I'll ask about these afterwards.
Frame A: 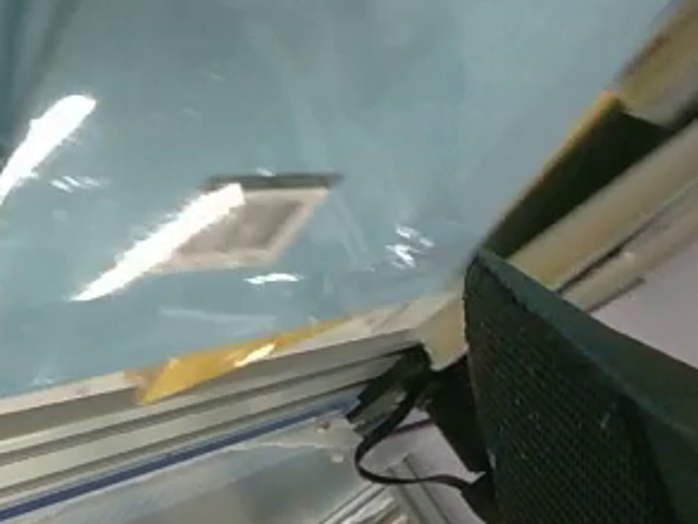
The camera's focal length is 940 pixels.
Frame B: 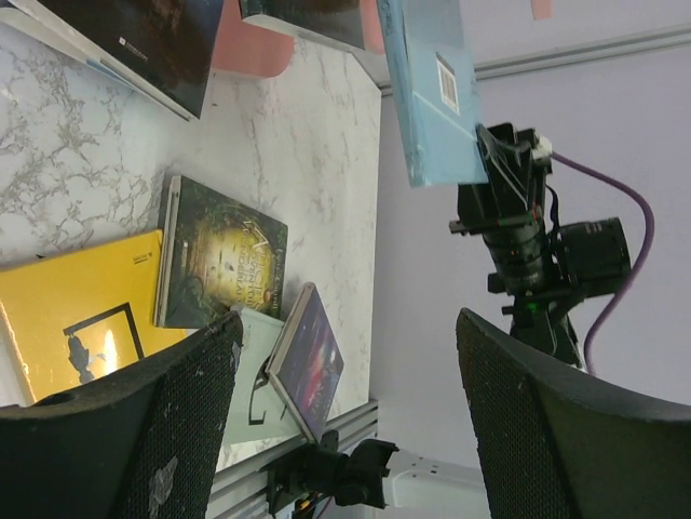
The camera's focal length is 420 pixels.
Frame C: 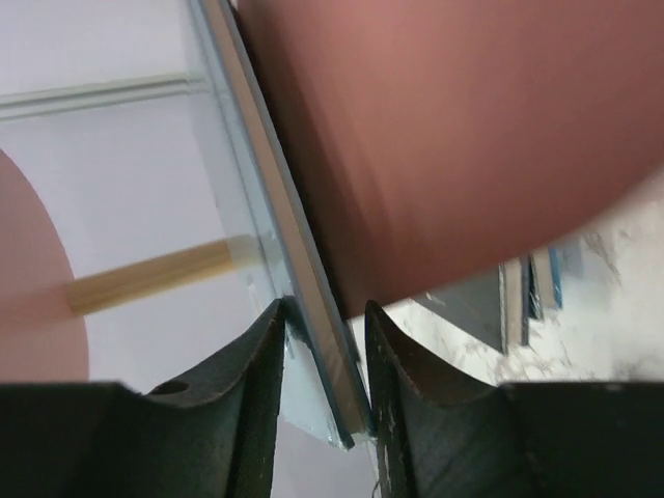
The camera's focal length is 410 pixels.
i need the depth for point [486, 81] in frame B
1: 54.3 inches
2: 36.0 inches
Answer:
2
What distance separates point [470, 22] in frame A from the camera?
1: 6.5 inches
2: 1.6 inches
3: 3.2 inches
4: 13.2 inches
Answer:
1
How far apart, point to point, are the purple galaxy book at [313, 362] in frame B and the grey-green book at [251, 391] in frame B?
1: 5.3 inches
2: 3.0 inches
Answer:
1
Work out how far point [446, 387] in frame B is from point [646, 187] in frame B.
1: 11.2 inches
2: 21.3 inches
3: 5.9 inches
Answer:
2
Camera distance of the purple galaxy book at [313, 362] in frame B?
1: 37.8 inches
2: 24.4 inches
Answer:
2
